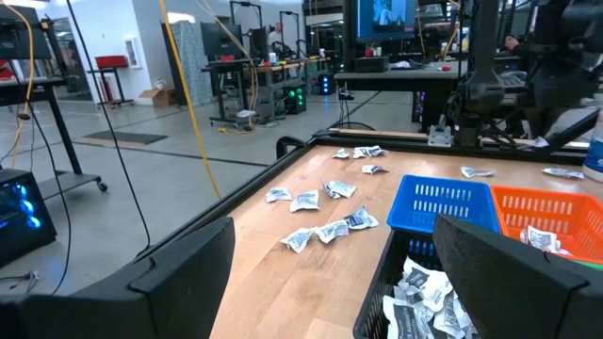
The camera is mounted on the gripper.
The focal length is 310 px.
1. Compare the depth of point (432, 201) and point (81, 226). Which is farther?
point (81, 226)
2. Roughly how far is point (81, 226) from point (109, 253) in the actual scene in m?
0.49 m
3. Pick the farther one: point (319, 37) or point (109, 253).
point (319, 37)
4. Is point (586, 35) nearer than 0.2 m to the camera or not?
no
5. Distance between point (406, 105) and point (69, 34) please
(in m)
4.89 m
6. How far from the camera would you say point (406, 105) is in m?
4.43 m
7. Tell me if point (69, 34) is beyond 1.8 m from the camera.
yes
